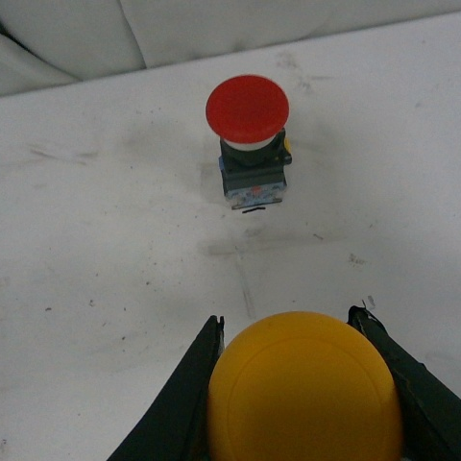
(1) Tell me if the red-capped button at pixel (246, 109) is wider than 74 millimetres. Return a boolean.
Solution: False
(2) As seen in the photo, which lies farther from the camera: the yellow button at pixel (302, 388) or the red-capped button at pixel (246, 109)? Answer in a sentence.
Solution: Ranking the yellow button at pixel (302, 388) and the red-capped button at pixel (246, 109) by depth, the farther comes out as the red-capped button.
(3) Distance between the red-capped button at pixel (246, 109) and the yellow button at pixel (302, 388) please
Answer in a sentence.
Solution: Taking depth into account, the red-capped button at pixel (246, 109) and the yellow button at pixel (302, 388) are 139 millimetres apart.
